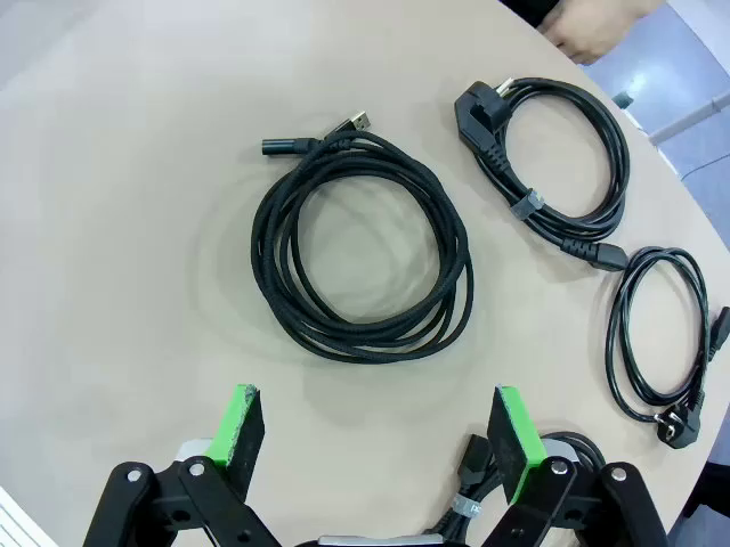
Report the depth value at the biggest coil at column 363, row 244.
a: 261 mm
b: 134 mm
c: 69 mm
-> a
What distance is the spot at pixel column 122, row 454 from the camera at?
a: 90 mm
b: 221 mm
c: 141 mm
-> b
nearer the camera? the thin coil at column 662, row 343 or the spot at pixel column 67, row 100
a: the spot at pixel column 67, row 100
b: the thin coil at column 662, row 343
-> a
